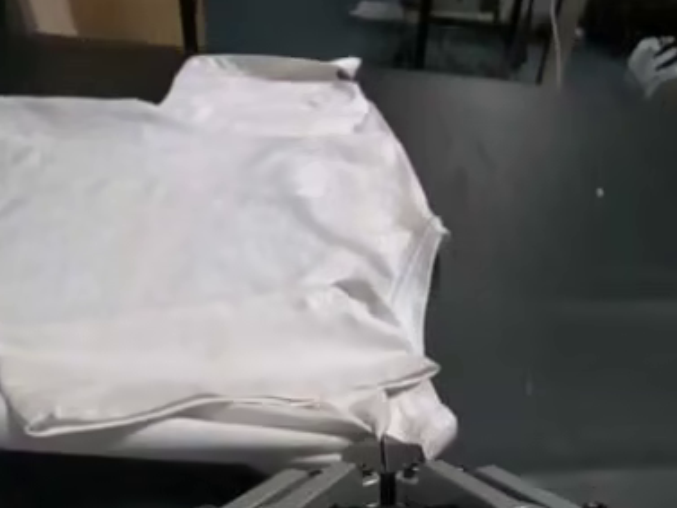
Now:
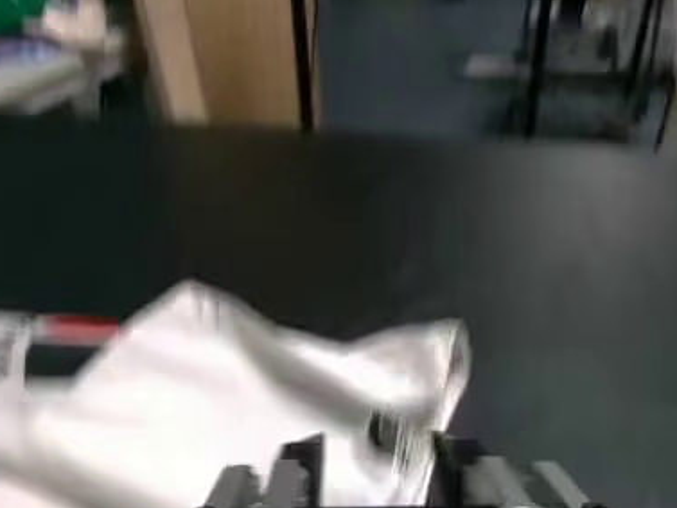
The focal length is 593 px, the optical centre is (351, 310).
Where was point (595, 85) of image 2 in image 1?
[479, 33]
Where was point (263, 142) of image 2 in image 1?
[148, 58]
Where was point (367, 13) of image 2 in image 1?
out of view
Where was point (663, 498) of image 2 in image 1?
[537, 369]
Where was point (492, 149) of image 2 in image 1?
[384, 74]
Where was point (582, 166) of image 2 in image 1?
[468, 91]
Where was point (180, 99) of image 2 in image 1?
[48, 18]
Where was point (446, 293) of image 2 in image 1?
hidden
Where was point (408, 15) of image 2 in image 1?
out of view
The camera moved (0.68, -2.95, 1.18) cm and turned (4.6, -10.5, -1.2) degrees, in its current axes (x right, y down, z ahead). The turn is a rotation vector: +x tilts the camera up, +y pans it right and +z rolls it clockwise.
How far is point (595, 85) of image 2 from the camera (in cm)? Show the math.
In image 1: (479, 33)
Lens distortion: small
With the camera's turn undone = (479, 33) rotated by (-4.6, 10.5, 1.2) degrees = (598, 79)
Shift in y = 79 - 85 = -6 px, too small to triangulate
Depth ≈ 318.9 cm
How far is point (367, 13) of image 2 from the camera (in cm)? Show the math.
In image 1: out of view, so can't triangulate
Depth ≈ 468.1 cm
